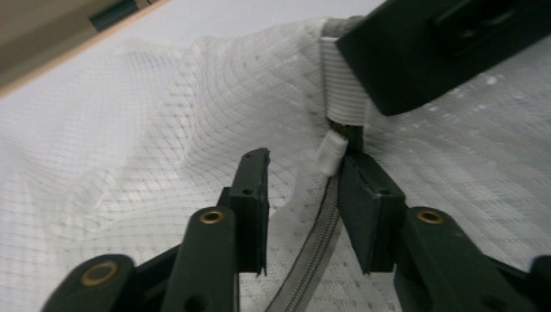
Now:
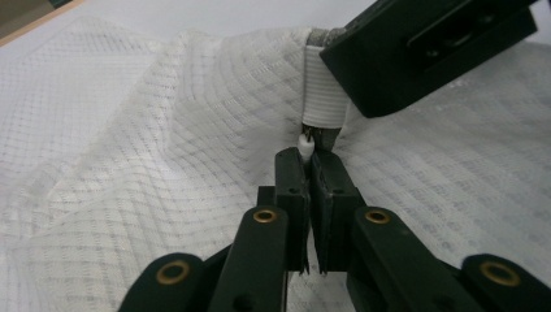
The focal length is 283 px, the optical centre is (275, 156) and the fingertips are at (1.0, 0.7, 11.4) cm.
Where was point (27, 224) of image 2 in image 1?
[79, 228]
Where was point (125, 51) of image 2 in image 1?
[160, 67]
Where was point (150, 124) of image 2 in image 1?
[177, 133]
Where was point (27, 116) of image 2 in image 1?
[75, 129]
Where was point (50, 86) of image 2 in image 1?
[94, 102]
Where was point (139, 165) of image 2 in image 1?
[172, 174]
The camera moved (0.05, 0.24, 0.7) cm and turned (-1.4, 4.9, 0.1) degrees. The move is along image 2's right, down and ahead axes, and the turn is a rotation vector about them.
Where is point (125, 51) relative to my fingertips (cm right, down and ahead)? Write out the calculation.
In image 1: (160, 67)
Lens distortion: small
With the camera's turn undone = (160, 67) rotated by (1.4, -4.9, -0.1) degrees = (129, 56)
Parallax in y = 56 - 51 = 5 px, too small to triangulate
Depth ~ 22.4 cm
Right of the camera ~ -12.0 cm
Down from the camera ~ -8.4 cm
Offset = (right, down, depth) - fingertips = (-12.0, -8.4, 22.4) - (1.0, 0.7, 11.4) = (-13.0, -9.1, 11.0) cm
Is that point where the fingertips would close? no
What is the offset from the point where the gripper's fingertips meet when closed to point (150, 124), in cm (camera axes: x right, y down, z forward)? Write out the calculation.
In image 1: (177, 133)
Lens distortion: small
With the camera's turn undone = (177, 133) rotated by (1.4, -4.9, -0.1) degrees = (149, 125)
Parallax in x = 149 - 150 = -1 px, too small to triangulate
Depth ~ 16.5 cm
Right of the camera = (x - centre x) * depth / focal length = (150 - 275) * 16.5 / 283 = -7.3 cm
Down from the camera = (y - centre y) * depth / focal length = (124 - 156) * 16.5 / 283 = -1.9 cm
Offset = (right, down, depth) - fingertips = (-7.3, -1.9, 16.5) - (1.0, 0.7, 11.4) = (-8.3, -2.6, 5.1) cm
Is that point where the fingertips would close? no
